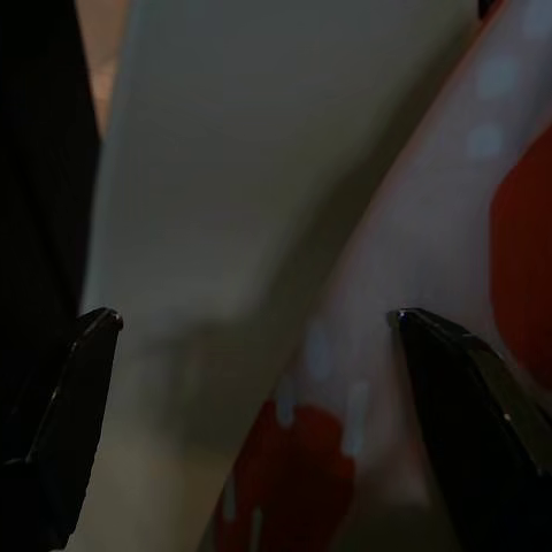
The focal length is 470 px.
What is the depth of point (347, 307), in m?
0.110
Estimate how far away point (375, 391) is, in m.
0.109
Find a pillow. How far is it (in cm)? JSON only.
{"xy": [500, 231], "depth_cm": 11.4}
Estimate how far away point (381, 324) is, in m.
0.111
